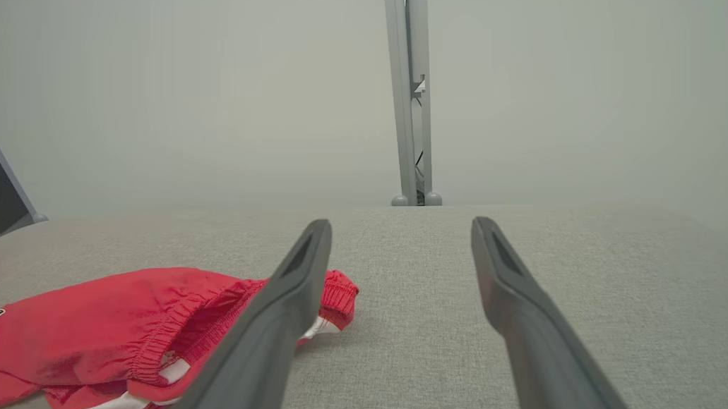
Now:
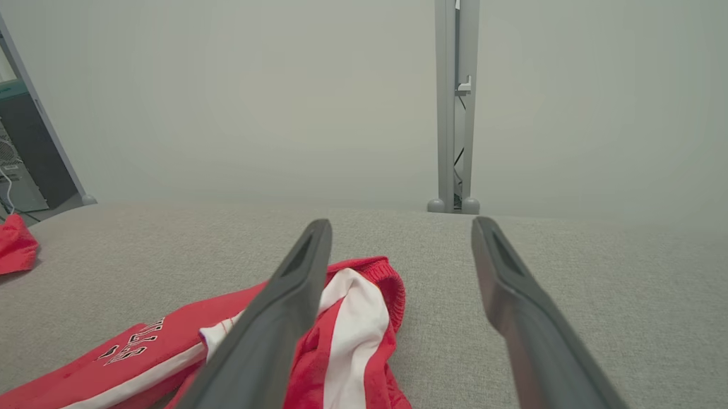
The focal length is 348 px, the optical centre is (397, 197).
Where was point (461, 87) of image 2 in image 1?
[418, 88]
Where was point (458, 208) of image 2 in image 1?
[421, 202]
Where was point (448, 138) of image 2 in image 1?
[406, 136]
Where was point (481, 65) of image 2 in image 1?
[434, 64]
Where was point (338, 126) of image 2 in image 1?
[298, 129]
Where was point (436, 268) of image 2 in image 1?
[395, 255]
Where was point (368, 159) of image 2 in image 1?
[331, 160]
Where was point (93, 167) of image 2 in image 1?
[42, 184]
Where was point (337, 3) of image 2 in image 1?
[289, 8]
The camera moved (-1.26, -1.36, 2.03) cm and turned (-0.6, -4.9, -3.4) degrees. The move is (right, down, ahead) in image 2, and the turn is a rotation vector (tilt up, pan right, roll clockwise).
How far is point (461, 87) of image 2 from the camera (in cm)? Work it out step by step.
In image 1: (418, 88)
Lens distortion: small
With the camera's turn undone = (418, 88) rotated by (0.6, 4.9, 3.4) degrees = (455, 85)
Shift in x = 455 − 461 = -6 px, too small to triangulate
Depth by eye ≈ 67.9 cm
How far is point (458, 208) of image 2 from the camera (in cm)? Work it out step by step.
In image 1: (421, 202)
Lens distortion: small
With the camera's turn undone = (421, 202) rotated by (0.6, 4.9, 3.4) degrees = (451, 201)
Shift in x = 451 − 458 = -7 px, too small to triangulate
Depth by eye ≈ 80.7 cm
